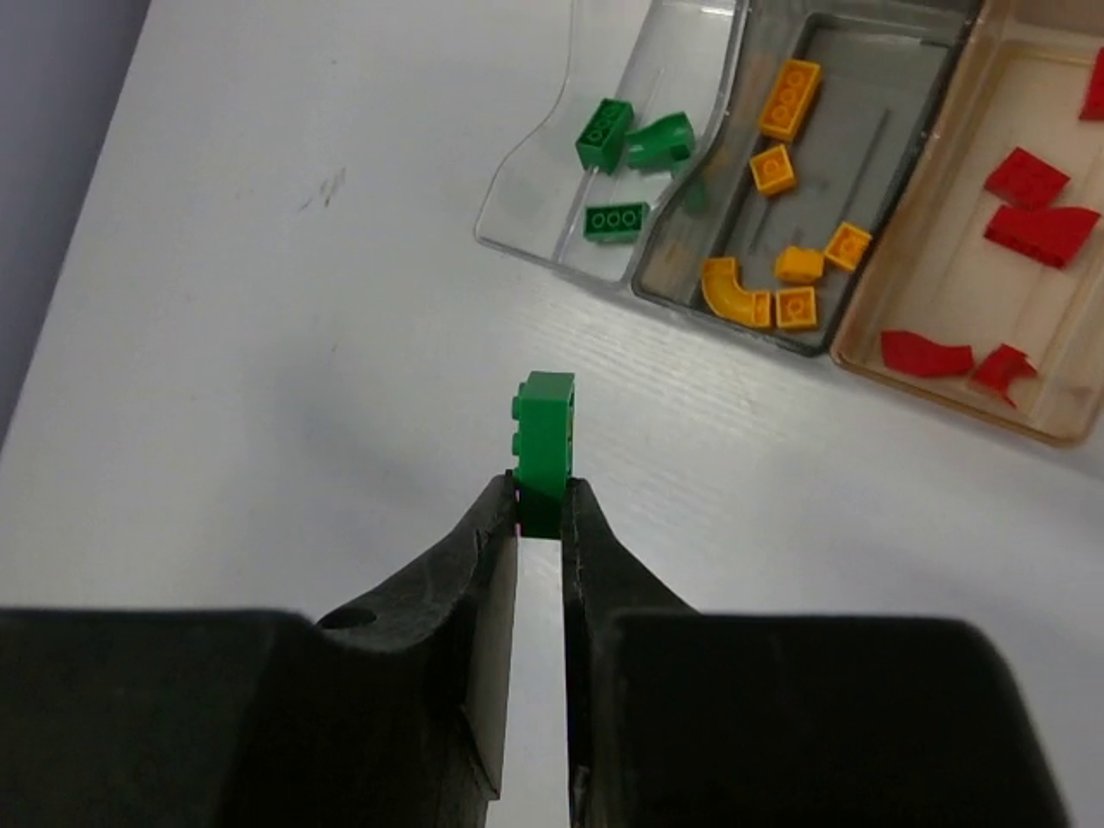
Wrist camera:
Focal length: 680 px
Operator: How wide do my fingers need to spread to hold the green lego at [542, 413]?
Robot: 1cm
Operator: The green lego at [542, 413] — how long is it?
Robot: 3cm
Operator: What's the camera depth reading for the green brick at [611, 223]?
Robot: 33cm
Operator: Give me the depth of the green lego at [542, 413].
Robot: 13cm
